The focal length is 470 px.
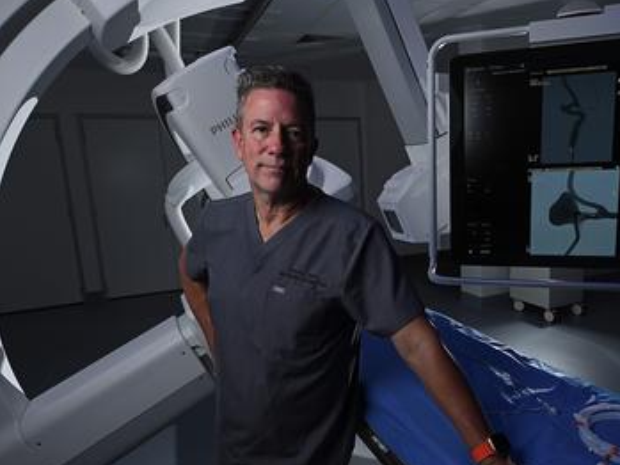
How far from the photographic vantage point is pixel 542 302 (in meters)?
4.00

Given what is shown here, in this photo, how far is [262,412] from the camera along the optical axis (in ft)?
3.75

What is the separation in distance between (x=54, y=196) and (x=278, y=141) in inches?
213

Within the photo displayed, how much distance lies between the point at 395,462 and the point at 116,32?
4.78ft

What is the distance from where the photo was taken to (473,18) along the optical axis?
4203mm

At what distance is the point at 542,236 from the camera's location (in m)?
1.17

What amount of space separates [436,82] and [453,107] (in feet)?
0.45

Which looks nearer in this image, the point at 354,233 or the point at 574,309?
the point at 354,233

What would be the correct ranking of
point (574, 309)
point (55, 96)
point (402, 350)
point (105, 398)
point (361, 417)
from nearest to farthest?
point (402, 350) → point (361, 417) → point (105, 398) → point (574, 309) → point (55, 96)

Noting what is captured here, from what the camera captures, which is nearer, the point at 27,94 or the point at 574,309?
the point at 27,94

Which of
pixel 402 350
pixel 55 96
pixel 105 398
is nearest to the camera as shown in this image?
pixel 402 350

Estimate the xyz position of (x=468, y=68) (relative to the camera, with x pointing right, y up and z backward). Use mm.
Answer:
(405, 413, -1165)

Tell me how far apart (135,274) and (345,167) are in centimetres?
318

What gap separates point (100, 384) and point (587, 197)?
1715mm

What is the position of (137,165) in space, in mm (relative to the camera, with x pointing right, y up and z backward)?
(-1974, 773, -6004)

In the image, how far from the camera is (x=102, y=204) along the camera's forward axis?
19.4 feet

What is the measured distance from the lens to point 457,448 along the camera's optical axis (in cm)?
109

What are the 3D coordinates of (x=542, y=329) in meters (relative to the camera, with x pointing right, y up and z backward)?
(2.05, -0.85, -3.85)

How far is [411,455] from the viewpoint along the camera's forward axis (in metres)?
1.16

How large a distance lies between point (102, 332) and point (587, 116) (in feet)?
15.5

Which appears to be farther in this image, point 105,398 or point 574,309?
point 574,309

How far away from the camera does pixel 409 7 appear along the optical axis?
1.52 m

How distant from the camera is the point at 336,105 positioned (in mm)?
6764
